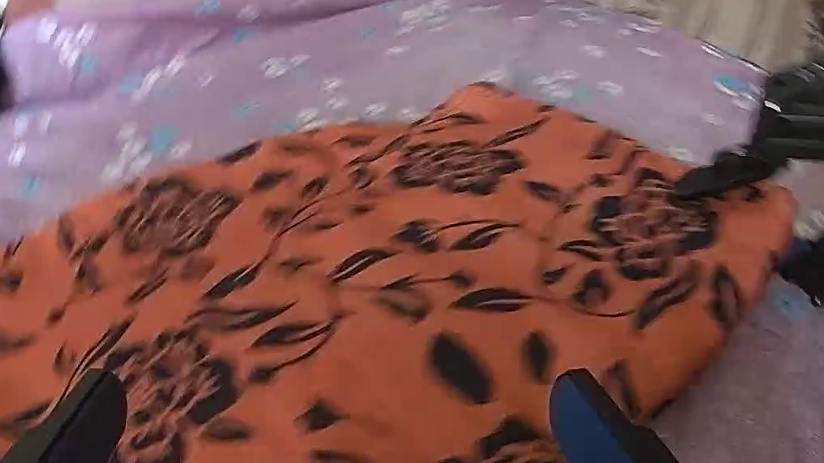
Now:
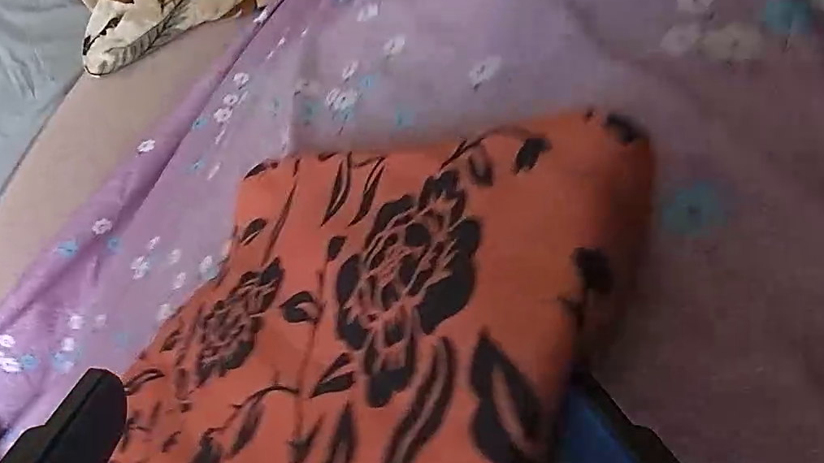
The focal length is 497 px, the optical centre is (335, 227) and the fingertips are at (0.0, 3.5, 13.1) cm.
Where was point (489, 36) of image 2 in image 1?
[690, 139]
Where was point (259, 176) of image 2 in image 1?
[486, 91]
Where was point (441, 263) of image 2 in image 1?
[696, 223]
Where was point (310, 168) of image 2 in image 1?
[565, 119]
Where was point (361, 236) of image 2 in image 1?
[625, 185]
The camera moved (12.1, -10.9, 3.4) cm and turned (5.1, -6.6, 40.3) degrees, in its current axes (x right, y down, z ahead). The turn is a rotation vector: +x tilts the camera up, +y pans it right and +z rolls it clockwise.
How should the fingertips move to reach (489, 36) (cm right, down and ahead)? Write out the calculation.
Same point in image 1: (690, 139)
Lens distortion: too large to triangulate
Estimated depth ≈ 25.6 cm
Right of the camera ≈ 8.7 cm
Down from the camera ≈ -10.8 cm
Offset = (right, down, depth) - fingertips = (8.7, -10.8, 25.6) - (0.0, 3.5, 13.1) = (8.7, -14.3, 12.5) cm
Between the fingers? no
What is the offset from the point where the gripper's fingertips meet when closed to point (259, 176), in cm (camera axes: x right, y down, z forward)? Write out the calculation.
Same point in image 1: (486, 91)
Lens distortion: small
With the camera's turn undone = (486, 91) rotated by (-5.1, 6.6, -40.3) degrees = (430, 47)
Shift in x = 430 - 259 = 171 px
Pixels from centre = 430 - 335 = 95 px
Depth = (focal length × move right - pixels from centre × move ahead) / shift = (497 × 12.1 - 95 × 3.4) / 171 = (6013.7 - 323) / 171 = 5690.7 / 171 = 33.3 cm
Right of the camera = (x - centre x) × depth / focal length = (259 - 335) × 33.3 / 497 = -5.1 cm
Down from the camera = (y - centre y) × depth / focal length = (176 - 227) × 33.3 / 497 = -3.4 cm
Offset = (right, down, depth) - fingertips = (-5.1, -3.4, 33.3) - (0.0, 3.5, 13.1) = (-5.1, -6.9, 20.2) cm
Between the fingers? no
